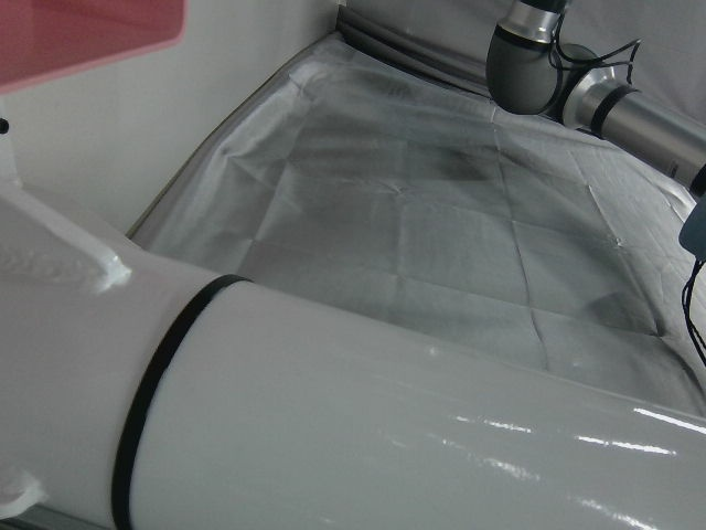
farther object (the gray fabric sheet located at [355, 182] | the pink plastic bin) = gray fabric sheet
